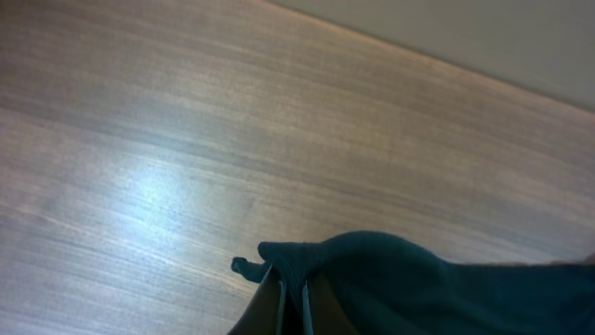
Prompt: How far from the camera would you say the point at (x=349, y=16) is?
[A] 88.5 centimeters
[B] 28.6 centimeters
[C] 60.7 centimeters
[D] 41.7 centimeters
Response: [D]

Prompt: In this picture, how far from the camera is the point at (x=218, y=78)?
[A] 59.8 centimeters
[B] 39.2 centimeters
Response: [B]

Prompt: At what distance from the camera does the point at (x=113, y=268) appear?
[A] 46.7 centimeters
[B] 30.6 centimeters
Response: [B]

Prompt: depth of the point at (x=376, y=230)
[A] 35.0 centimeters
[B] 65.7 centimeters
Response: [A]

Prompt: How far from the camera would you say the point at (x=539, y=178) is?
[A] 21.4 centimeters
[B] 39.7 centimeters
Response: [B]

